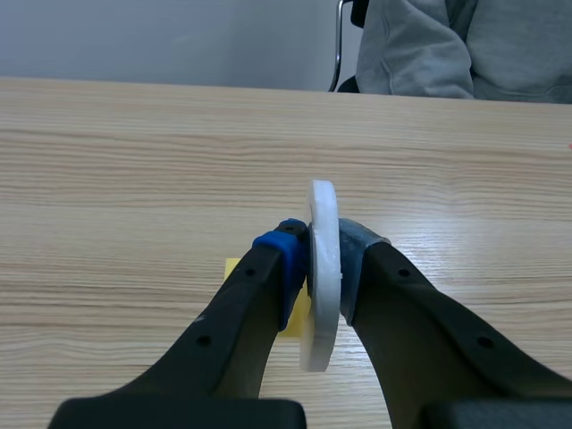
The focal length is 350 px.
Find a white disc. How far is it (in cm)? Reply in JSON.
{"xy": [323, 214], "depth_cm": 10.7}
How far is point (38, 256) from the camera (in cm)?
22.5
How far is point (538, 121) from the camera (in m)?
0.327
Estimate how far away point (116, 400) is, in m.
0.046
